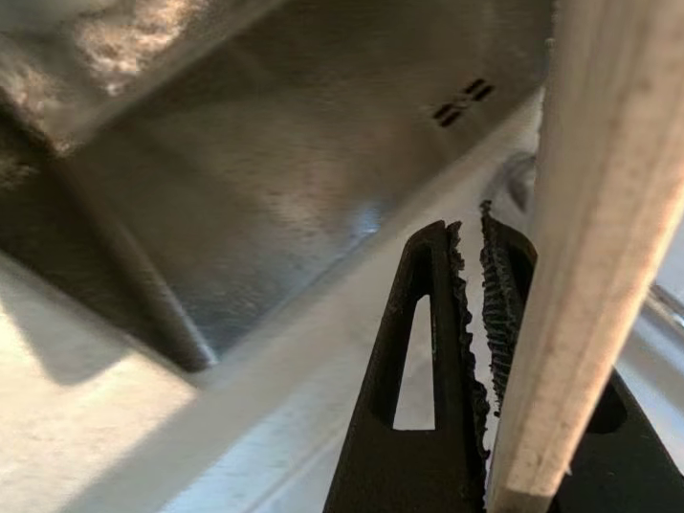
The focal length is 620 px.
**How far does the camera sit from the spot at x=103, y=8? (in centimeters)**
40.7 centimeters

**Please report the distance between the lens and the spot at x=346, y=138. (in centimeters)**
42.6 centimeters

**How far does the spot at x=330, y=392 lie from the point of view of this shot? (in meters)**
0.450 meters

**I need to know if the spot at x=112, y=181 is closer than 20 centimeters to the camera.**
no

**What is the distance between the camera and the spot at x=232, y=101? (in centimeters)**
44.9 centimeters

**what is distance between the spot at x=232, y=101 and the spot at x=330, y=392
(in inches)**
8.6 inches

